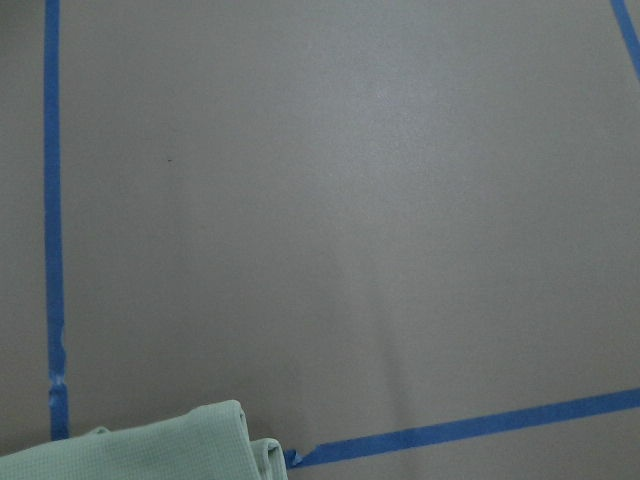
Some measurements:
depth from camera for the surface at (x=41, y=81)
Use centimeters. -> 31.1 cm
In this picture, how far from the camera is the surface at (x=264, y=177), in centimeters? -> 29.5 cm
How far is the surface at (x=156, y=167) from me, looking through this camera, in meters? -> 0.296 m
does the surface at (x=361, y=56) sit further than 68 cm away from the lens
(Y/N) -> N
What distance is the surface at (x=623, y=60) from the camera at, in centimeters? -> 32.2 cm
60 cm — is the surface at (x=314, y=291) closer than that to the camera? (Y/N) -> Y
